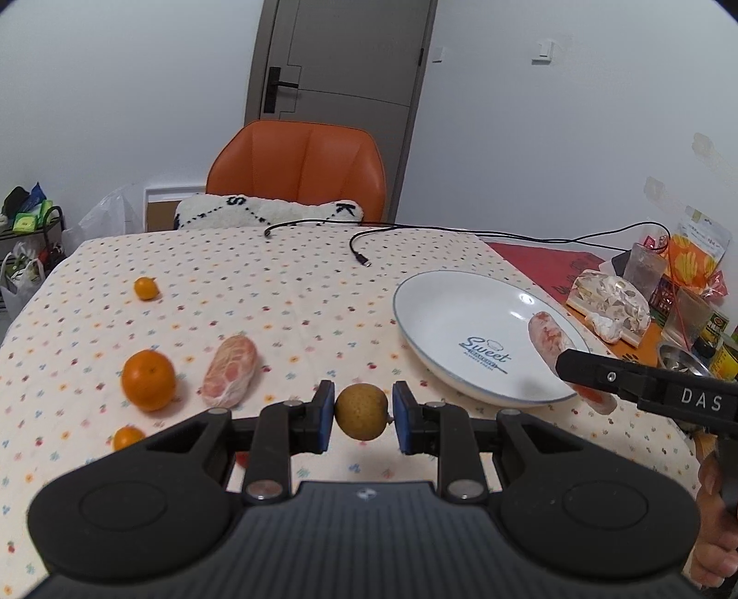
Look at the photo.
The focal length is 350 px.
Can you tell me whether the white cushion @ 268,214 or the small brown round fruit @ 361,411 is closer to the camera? The small brown round fruit.
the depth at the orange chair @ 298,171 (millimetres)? Roughly 873 mm.
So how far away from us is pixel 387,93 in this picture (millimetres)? Roughly 1538 mm.
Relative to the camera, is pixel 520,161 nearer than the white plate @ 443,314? No.
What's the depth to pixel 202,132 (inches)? Roughly 52.8 in.
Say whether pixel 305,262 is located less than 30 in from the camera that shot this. Yes.
